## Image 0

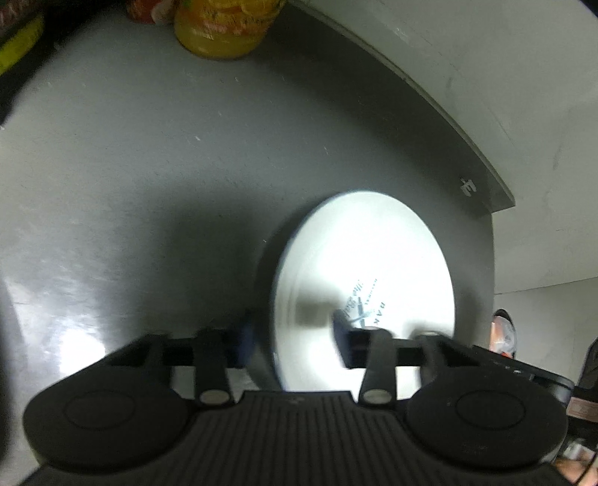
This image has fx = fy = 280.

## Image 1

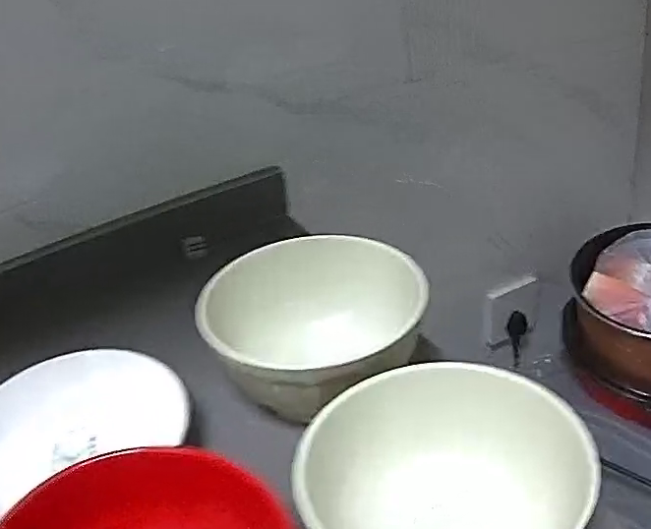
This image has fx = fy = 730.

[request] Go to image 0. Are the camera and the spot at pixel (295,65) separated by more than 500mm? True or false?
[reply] false
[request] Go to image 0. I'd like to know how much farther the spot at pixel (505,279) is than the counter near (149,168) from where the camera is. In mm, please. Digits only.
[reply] 487
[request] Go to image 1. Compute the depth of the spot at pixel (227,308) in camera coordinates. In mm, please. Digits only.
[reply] 496
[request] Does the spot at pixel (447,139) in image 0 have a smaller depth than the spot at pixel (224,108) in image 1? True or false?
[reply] true
